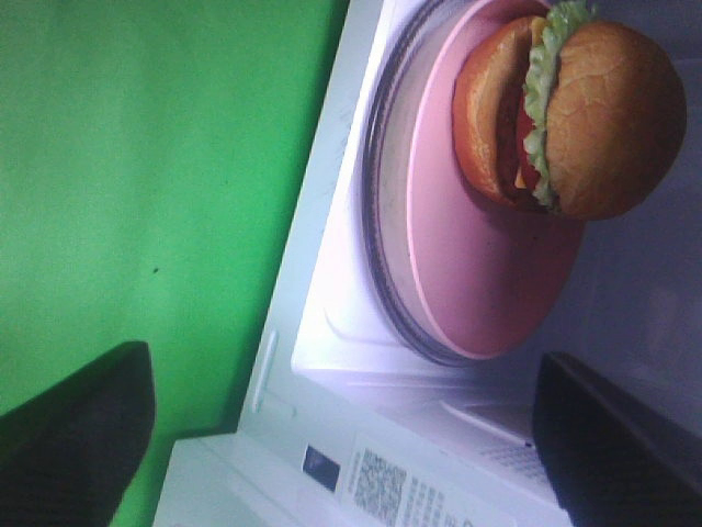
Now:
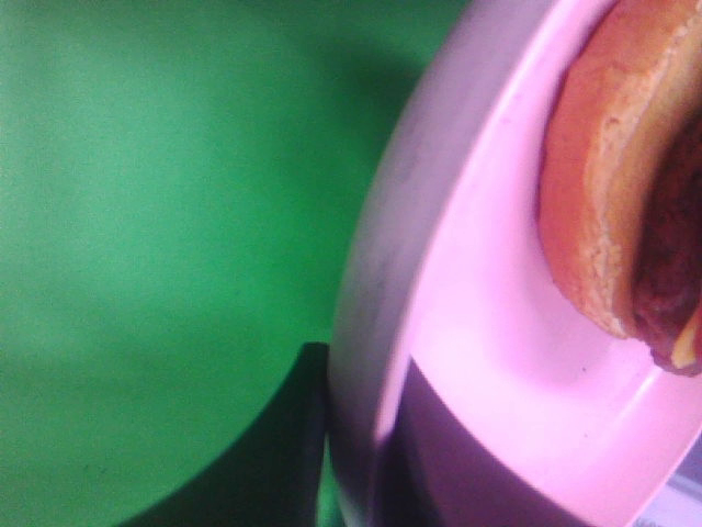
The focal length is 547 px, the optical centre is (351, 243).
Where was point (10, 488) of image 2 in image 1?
out of view
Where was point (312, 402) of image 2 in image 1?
on the gripper
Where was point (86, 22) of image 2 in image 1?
out of view
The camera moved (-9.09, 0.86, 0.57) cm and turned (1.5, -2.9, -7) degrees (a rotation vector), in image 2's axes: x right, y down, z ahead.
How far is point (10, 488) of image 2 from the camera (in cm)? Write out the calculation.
Match in image 1: out of view, so can't triangulate
Depth by eye ≈ 16.7 cm
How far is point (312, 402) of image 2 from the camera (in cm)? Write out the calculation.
Match in image 1: it moves with the camera, so can't triangulate
Depth by eye ≈ 9.2 cm
